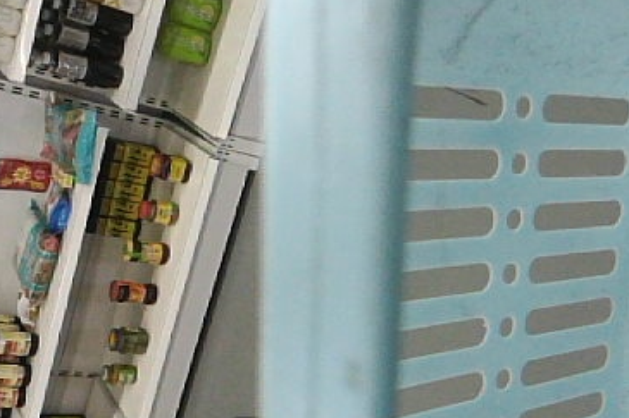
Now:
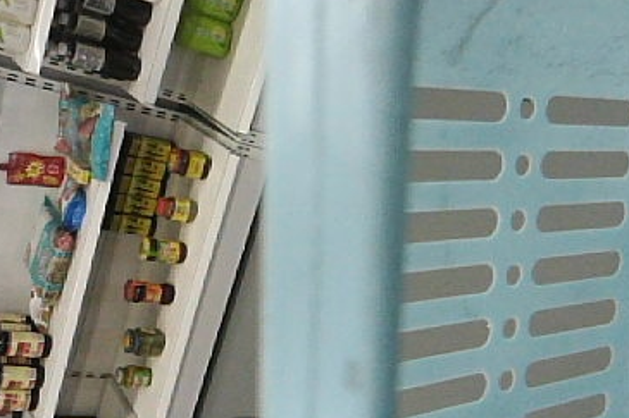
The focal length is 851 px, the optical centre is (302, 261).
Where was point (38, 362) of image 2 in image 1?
[25, 360]
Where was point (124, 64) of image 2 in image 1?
[107, 72]
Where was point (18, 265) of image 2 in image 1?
[5, 267]
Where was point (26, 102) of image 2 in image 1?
[13, 110]
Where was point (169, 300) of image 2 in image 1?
[153, 300]
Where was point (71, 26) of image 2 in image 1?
[55, 36]
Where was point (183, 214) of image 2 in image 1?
[165, 216]
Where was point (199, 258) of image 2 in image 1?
[180, 260]
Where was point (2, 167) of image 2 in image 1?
out of view
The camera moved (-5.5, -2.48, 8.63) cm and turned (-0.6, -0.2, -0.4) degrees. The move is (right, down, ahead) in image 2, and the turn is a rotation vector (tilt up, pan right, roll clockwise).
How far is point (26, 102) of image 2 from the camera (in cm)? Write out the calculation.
Match in image 1: (13, 110)
Lens distortion: small
With the camera's turn undone = (13, 110) rotated by (0.6, 0.2, 0.4) degrees = (17, 99)
Parallax in x = 17 - 26 = -9 px, too small to triangulate
Depth by eye ≈ 228.7 cm
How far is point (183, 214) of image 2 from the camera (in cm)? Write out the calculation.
Match in image 1: (165, 216)
Lens distortion: small
With the camera's turn undone = (165, 216) rotated by (0.6, 0.2, 0.4) degrees = (168, 206)
Parallax in x = 168 - 183 = -15 px
Pixels from centre = 168 - 302 = -134 px
Depth = (focal length * move right - pixels from centre * move ahead) / parallax = (851 * (-5.5) - (-134) * 8.63) / (-15) = (-4680.5 - (-1156.42)) / (-15) = -3524.08 / (-15) = 234.9 cm
